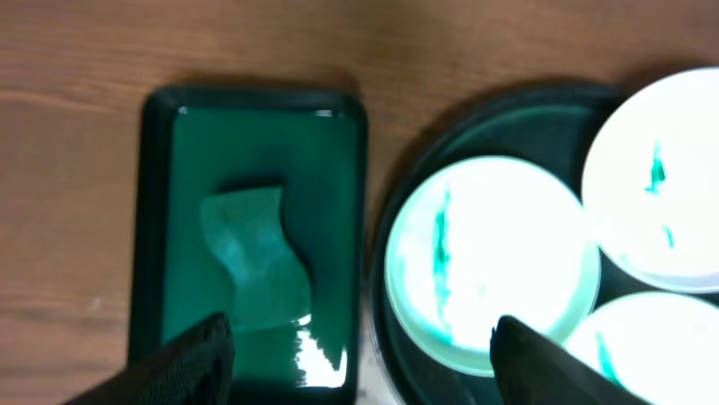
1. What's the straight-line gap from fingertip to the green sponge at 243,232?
about 23.4 cm
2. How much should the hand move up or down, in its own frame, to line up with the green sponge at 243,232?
down by 8.6 cm
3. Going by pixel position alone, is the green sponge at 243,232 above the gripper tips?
yes
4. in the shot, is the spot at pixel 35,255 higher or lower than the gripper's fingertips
higher
